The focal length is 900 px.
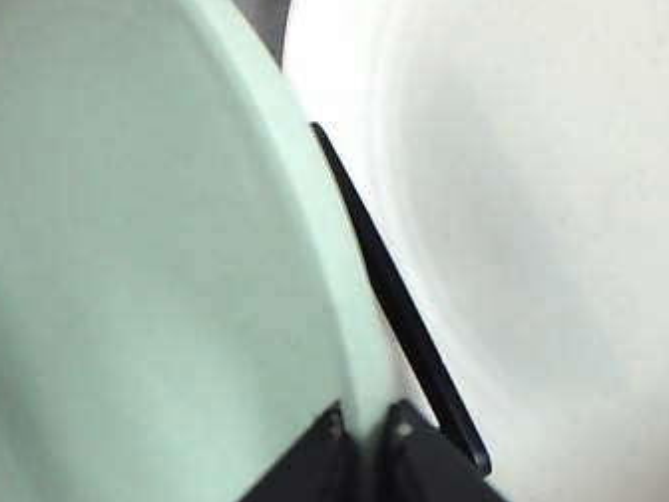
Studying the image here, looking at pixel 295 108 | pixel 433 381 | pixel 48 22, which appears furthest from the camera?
pixel 433 381

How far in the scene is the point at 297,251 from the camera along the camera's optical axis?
13.5cm

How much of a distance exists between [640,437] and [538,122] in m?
0.09

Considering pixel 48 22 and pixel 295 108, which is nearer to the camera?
pixel 295 108

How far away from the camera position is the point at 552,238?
10.03 inches

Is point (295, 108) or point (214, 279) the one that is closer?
point (295, 108)

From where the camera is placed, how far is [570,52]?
23.6cm

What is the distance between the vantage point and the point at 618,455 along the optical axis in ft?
0.81

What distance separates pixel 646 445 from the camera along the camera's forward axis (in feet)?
0.78

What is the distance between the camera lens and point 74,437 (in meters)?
0.21

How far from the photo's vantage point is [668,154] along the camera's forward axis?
8.78 inches

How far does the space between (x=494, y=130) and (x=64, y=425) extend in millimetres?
142

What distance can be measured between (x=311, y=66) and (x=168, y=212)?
4.57 inches

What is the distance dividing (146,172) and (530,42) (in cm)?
12.2

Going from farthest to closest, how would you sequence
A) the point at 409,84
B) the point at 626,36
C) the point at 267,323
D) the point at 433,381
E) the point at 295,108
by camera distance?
the point at 409,84 → the point at 433,381 → the point at 626,36 → the point at 267,323 → the point at 295,108

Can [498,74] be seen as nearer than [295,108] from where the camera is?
No

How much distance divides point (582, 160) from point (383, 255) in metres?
0.06

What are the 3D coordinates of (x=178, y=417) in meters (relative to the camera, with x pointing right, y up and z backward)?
(-0.031, -0.033, -0.183)

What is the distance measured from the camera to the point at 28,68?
0.617 ft

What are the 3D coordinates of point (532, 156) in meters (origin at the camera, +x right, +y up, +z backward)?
(0.056, 0.027, -0.255)

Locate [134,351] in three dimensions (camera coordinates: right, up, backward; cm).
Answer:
(-4.1, -2.1, -19.0)

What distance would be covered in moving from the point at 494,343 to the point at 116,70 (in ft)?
0.51

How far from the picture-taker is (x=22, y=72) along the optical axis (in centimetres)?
19.0
